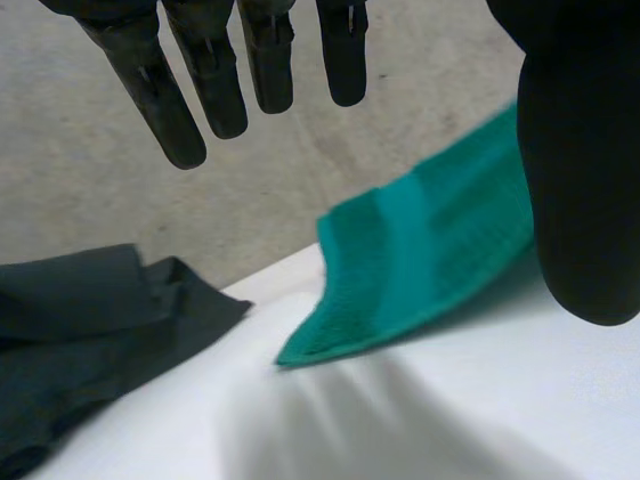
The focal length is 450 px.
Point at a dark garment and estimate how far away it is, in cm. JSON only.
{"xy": [86, 325], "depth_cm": 30.8}
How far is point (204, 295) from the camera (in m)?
0.421
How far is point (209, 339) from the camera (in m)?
0.364
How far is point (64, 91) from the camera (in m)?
0.489
